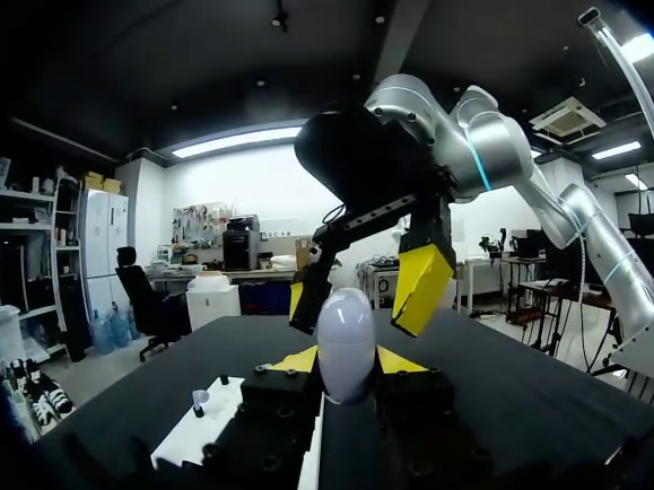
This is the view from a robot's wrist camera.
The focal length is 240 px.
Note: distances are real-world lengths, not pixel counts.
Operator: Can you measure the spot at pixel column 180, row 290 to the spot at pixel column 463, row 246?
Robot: around 3.87 meters
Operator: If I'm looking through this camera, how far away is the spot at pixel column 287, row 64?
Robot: around 2.32 meters
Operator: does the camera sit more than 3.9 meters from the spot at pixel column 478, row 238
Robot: nope
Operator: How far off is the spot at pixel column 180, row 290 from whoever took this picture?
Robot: around 3.01 meters
